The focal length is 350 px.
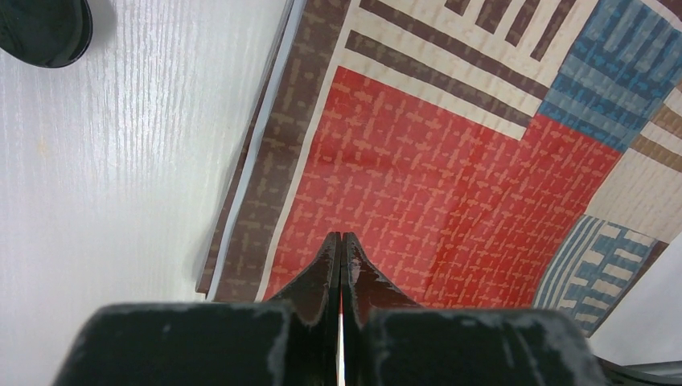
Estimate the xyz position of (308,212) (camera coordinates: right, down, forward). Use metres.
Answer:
(-0.023, 0.011, 0.211)

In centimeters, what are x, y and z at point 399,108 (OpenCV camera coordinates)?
(3.0, -4.8, 19.7)

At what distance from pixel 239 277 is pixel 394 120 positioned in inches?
5.33

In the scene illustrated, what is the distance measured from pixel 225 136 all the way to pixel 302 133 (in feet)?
0.131

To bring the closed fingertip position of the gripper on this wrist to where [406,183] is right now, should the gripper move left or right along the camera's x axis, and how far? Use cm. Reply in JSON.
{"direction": "right", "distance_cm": 4.0}

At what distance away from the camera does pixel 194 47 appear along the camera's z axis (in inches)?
6.14

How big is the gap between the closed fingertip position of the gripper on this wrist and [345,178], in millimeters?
65

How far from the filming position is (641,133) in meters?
0.263

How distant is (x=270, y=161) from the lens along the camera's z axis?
190 millimetres

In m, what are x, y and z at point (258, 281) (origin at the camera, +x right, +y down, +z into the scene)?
(-0.056, 0.056, 0.222)

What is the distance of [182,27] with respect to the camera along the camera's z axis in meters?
0.151

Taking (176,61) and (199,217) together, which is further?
(199,217)

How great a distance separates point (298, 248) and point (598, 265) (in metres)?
0.296

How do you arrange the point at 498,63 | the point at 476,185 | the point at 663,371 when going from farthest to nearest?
the point at 663,371 → the point at 476,185 → the point at 498,63

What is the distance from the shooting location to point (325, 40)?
16.9 cm

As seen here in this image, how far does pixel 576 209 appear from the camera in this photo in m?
0.282

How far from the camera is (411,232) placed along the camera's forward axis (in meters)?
0.242

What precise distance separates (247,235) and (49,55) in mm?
121

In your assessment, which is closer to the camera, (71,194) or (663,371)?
(71,194)

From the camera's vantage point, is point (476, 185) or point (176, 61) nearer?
point (176, 61)

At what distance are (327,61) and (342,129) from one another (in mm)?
37

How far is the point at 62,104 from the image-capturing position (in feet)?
0.497

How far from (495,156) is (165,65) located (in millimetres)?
199

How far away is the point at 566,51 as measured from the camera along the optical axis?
0.687ft

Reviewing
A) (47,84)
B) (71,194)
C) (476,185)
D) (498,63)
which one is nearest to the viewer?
(47,84)

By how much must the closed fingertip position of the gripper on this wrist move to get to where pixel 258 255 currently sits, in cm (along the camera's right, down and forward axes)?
(-5.2, 1.9, 6.5)

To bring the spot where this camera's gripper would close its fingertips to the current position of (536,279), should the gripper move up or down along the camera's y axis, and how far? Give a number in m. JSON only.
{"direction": "down", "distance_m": 0.058}
